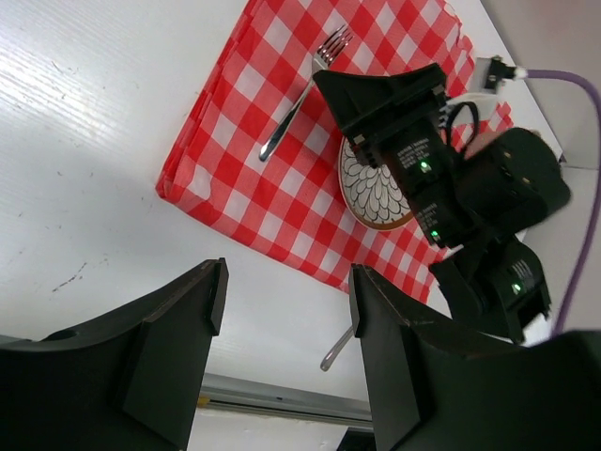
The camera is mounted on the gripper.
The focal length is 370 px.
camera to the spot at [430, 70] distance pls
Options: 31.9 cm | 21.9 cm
31.9 cm
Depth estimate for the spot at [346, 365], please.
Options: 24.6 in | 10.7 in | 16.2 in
24.6 in
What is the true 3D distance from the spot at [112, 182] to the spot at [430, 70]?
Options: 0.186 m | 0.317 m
0.317 m
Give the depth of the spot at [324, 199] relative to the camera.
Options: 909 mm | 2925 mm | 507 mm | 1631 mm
507 mm
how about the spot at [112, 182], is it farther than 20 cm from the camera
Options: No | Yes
Yes
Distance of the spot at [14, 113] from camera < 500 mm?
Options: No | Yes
Yes
